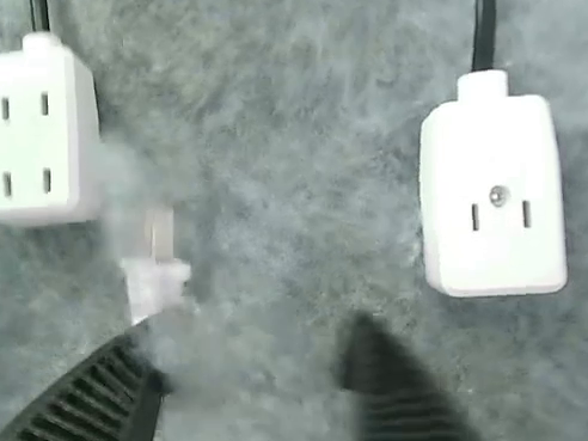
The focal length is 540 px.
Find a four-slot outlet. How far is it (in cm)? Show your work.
Pixel: (37, 149)
Endpoints: (37, 32), (42, 225)
Apparent size = √((42 - 37)² + (225 - 32)²) = 193 px
Physical size ≈ 5.9 cm
Depth = focal length · physical size / apparent size = 540 · 5.9 / 193 = 16.5 cm
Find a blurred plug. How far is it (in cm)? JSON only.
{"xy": [154, 275], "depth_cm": 16.4}
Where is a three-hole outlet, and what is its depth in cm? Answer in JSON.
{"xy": [494, 190], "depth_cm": 13.3}
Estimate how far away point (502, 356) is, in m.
0.147
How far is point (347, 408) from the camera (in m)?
0.152
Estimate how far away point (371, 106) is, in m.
0.159
